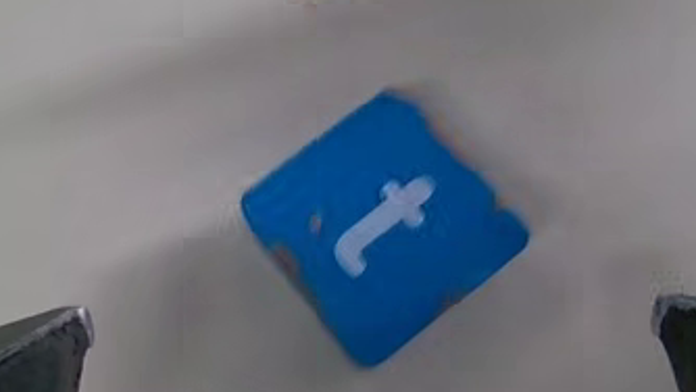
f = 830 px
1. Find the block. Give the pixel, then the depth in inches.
(382, 249), 4.5 inches
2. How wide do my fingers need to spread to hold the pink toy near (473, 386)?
This image doesn't seem to have a pink toy in it.
